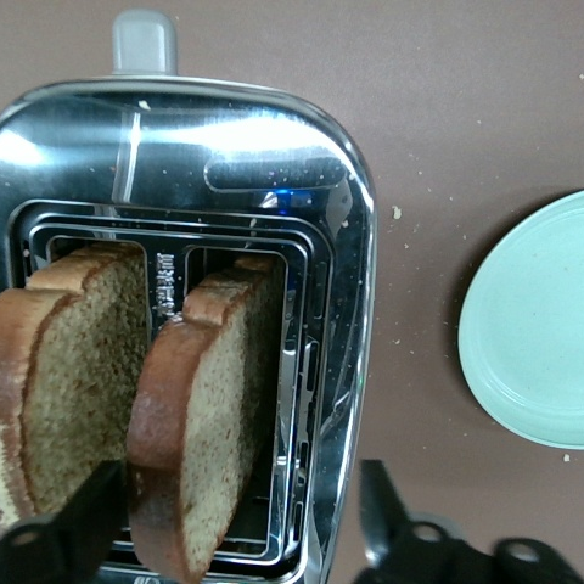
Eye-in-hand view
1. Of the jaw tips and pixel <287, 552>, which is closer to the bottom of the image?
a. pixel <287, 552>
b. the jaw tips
a.
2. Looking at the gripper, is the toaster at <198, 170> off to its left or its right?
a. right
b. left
b.
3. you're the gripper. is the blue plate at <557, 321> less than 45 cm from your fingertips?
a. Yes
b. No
a.
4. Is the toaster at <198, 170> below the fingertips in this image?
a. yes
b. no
b.
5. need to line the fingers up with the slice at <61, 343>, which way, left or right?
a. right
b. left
b.
